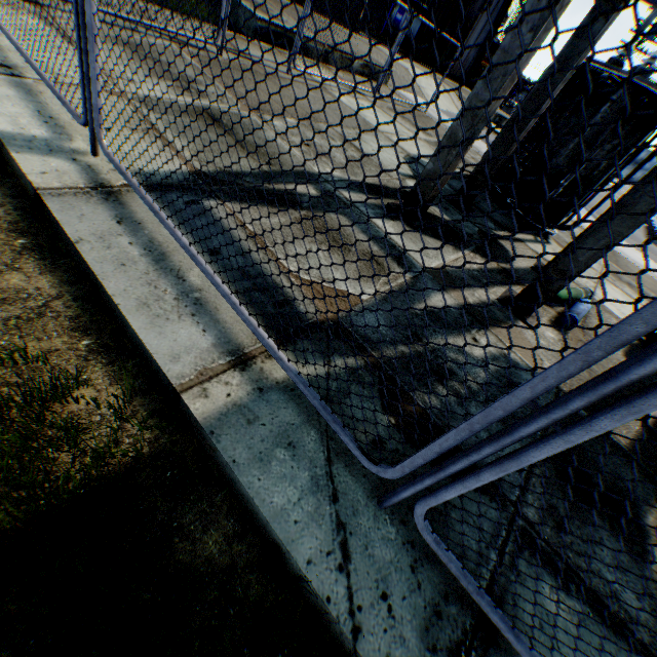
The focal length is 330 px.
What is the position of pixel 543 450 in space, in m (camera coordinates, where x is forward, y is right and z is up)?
(1.21, 0.80, -0.45)

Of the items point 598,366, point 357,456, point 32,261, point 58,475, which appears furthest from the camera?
point 598,366

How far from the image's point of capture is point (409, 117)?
10922 mm

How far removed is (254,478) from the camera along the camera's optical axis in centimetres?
178

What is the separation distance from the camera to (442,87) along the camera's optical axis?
19734 mm

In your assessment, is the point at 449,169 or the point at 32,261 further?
the point at 449,169

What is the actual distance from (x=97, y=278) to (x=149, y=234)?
602 millimetres

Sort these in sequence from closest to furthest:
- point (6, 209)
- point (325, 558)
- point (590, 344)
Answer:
point (590, 344), point (325, 558), point (6, 209)

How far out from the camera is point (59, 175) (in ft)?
8.70

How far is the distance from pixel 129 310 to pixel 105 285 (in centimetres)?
25

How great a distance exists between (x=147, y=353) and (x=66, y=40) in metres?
5.01

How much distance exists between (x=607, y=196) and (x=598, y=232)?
485 cm

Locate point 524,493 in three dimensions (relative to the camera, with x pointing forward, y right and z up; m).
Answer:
(2.50, 1.49, -1.25)

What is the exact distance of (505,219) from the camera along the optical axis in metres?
7.53

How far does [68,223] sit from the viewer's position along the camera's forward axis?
2.38 meters

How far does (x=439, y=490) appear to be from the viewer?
5.34ft

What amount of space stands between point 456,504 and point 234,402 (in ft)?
5.28

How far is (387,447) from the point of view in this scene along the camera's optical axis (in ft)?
7.42

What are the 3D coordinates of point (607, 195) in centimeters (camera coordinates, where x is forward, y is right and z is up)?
(711, 603, 288)

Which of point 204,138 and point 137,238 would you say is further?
point 204,138

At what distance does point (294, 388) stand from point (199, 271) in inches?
47.9

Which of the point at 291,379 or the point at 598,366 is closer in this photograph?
the point at 291,379

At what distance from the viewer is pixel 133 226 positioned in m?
2.62
